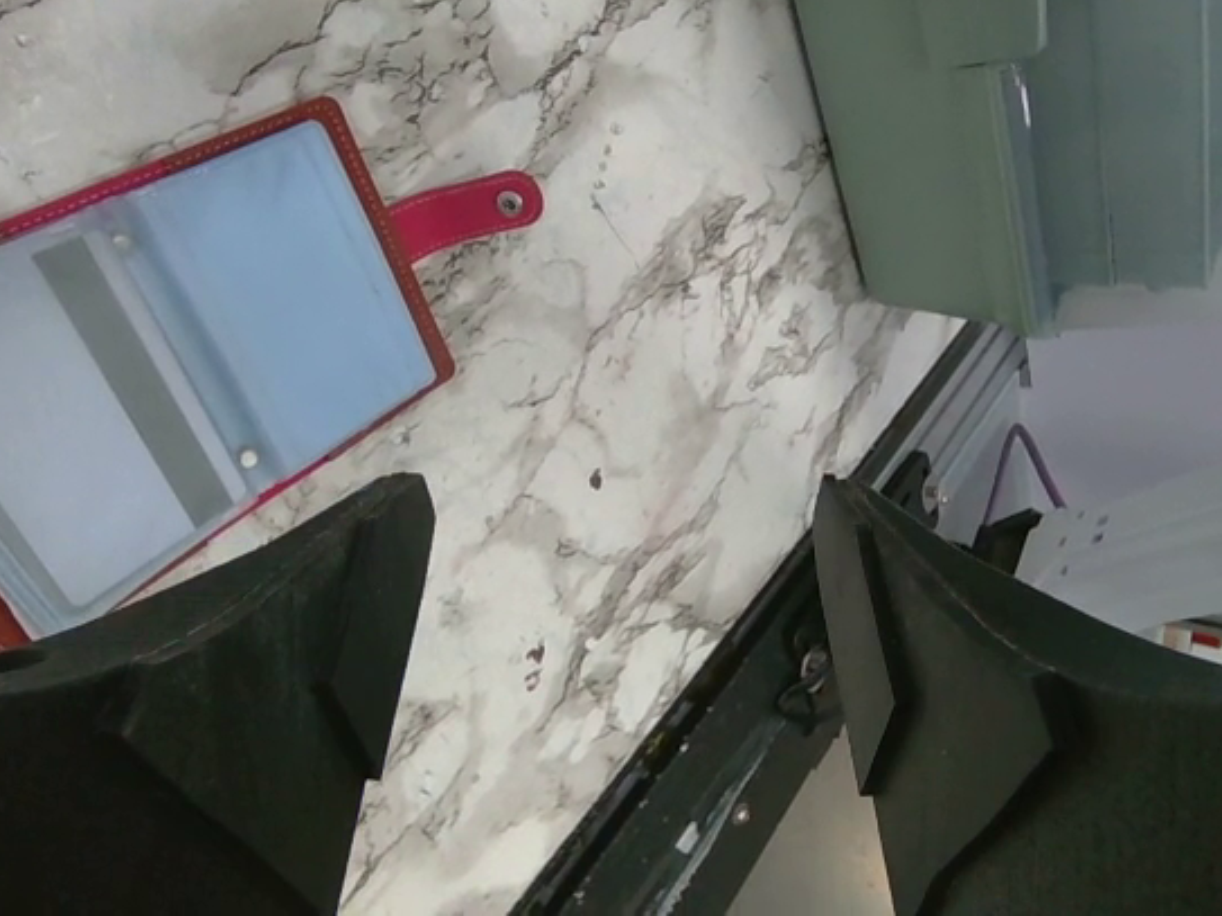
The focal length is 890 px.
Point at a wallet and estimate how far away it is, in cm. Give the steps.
Position in the image: (174, 336)
Edge pixels: (146, 164), (276, 493)
Span in pixels = sqrt((276 - 146)^2 + (493 - 164)^2) = 354 px
Physical span: about 10.2 cm
Distance from the camera = focal length * physical span / span in pixels = 890 * 10.2 / 354 = 25.6 cm
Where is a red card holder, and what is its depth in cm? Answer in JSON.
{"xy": [424, 223], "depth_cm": 31.1}
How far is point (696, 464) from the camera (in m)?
0.453
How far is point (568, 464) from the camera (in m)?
0.384
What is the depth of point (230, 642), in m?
0.082
